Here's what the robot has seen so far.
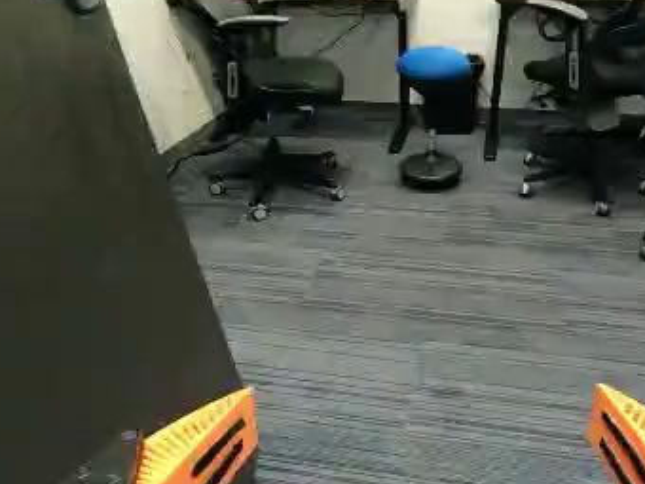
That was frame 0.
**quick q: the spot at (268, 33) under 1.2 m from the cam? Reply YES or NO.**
NO

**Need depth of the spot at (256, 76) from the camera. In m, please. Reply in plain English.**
The depth of the spot at (256, 76) is 1.95 m.

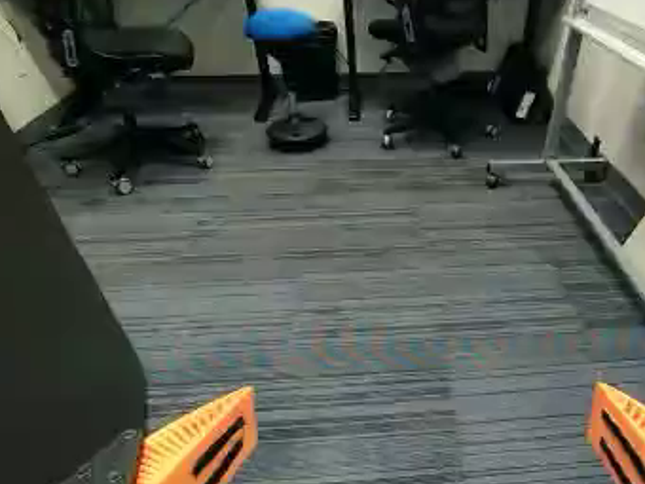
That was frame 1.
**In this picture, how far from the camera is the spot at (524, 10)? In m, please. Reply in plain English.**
Seen from the camera, the spot at (524, 10) lies at a depth of 2.78 m.

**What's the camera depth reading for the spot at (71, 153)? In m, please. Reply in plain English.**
The distance between the lens and the spot at (71, 153) is 2.62 m.

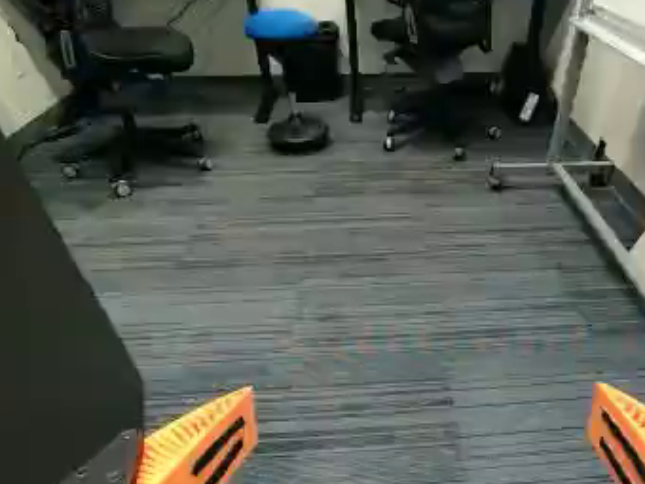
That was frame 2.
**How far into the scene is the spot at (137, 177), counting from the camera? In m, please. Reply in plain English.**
The distance from the camera to the spot at (137, 177) is 2.31 m.

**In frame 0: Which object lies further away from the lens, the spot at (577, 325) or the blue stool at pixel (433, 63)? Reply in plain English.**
Out of the spot at (577, 325) and the blue stool at pixel (433, 63), the one further from the camera is the blue stool at pixel (433, 63).

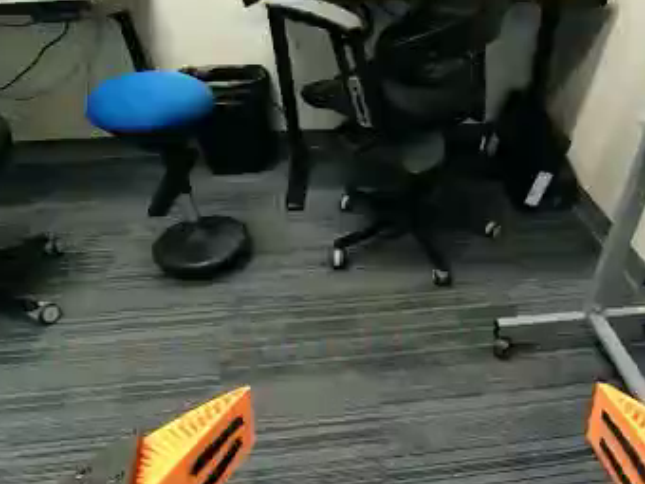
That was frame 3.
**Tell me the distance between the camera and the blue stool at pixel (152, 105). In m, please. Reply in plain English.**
From where the picture was taken, the blue stool at pixel (152, 105) is about 1.28 m away.

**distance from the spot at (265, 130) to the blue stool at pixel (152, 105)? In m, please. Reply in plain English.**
The estimated distance from the blue stool at pixel (152, 105) to the spot at (265, 130) is 0.95 m.

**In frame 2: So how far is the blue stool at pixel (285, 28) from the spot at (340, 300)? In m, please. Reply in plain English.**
The 3D distance between the blue stool at pixel (285, 28) and the spot at (340, 300) comes to 1.25 m.

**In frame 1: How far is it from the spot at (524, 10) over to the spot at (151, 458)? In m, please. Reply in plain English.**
The distance from the spot at (524, 10) to the spot at (151, 458) is 3.30 m.

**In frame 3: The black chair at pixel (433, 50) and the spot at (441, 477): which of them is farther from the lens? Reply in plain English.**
Of the black chair at pixel (433, 50) and the spot at (441, 477), the more remote from the camera is the black chair at pixel (433, 50).

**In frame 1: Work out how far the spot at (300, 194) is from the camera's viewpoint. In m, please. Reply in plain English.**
The spot at (300, 194) has a depth from the camera of 2.07 m.

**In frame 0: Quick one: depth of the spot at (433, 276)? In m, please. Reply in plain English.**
The camera's distance to the spot at (433, 276) comes out to 1.62 m.

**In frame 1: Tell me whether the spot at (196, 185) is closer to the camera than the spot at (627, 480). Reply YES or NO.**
NO

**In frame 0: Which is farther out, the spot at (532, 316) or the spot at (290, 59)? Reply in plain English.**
Looking at the spot at (532, 316) and the spot at (290, 59), the one further back is the spot at (290, 59).

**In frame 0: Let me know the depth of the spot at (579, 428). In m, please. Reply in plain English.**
The distance between the lens and the spot at (579, 428) is 1.02 m.

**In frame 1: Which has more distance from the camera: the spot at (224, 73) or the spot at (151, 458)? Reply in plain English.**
Comparing how far the spot at (151, 458) and the spot at (224, 73) are from the camera, the farther is the spot at (224, 73).

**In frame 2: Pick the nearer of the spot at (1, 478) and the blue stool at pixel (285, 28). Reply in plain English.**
Looking at the spot at (1, 478) and the blue stool at pixel (285, 28), the camera sits closer to the spot at (1, 478).

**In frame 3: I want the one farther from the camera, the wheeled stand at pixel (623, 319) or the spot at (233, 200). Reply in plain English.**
Of the two, the wheeled stand at pixel (623, 319) and the spot at (233, 200), the farther is the spot at (233, 200).

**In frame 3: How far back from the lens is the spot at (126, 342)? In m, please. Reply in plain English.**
The camera depth at the spot at (126, 342) is 1.40 m.

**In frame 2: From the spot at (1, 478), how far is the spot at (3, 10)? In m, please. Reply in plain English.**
distance from the spot at (1, 478) to the spot at (3, 10) is roughly 2.66 m

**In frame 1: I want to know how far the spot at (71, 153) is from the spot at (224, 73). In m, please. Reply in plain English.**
The 3D distance between the spot at (71, 153) and the spot at (224, 73) comes to 1.13 m.

